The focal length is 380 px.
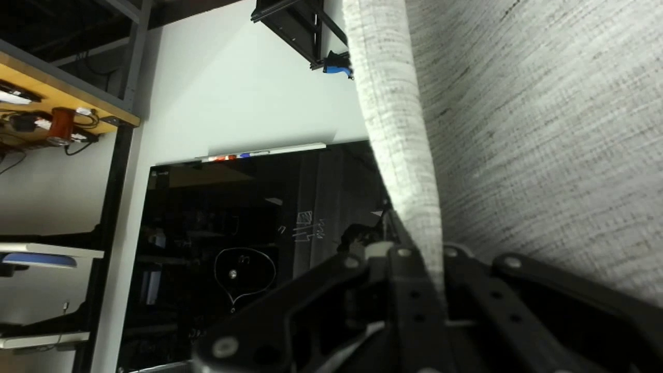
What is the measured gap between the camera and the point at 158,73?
1.90 meters

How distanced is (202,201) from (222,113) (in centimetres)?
39.2

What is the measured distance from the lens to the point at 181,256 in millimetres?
1550

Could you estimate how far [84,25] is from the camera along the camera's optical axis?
80.95 inches

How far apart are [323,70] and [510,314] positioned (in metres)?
1.38

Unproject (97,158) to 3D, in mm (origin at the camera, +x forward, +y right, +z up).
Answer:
(1913, -1186, 145)

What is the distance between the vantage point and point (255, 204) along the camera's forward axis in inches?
57.33

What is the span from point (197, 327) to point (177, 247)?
1.101 feet

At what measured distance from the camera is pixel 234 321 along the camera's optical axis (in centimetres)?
9.6

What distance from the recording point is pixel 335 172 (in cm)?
134.6

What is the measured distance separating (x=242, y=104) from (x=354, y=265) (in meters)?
1.58

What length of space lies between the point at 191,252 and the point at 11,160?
4.977ft

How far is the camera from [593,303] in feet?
0.33

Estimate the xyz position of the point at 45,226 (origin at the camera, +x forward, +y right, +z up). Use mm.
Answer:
(1946, -1471, -200)

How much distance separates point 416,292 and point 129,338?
1.80 meters

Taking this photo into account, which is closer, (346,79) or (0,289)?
(346,79)

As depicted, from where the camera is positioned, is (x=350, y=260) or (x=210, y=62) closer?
(x=350, y=260)

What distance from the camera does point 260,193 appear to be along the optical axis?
146.0 centimetres

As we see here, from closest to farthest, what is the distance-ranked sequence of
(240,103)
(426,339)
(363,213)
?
1. (426,339)
2. (363,213)
3. (240,103)

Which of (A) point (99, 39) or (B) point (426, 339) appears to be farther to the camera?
(A) point (99, 39)

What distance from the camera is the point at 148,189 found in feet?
5.67

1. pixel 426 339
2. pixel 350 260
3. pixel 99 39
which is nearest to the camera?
pixel 426 339

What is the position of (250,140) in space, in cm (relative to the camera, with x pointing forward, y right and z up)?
(154.4, -33.7, 19.3)
